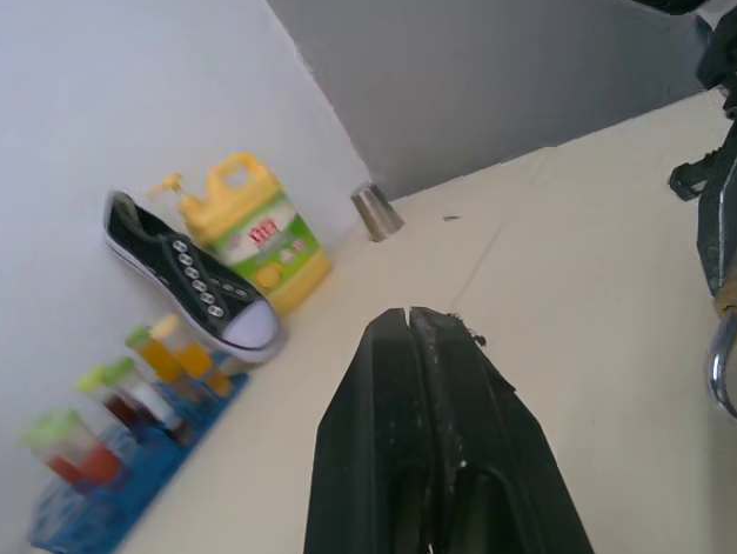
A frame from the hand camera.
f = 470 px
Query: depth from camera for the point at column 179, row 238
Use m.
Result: Close to 0.625m.
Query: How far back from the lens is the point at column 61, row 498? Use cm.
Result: Close to 53.4cm.
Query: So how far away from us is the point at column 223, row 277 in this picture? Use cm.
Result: I'd estimate 64.9cm.
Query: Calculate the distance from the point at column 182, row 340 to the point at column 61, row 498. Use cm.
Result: Straight line: 22.0cm.
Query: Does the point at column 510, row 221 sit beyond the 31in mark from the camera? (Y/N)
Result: N.
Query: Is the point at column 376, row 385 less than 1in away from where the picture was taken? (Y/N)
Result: N.
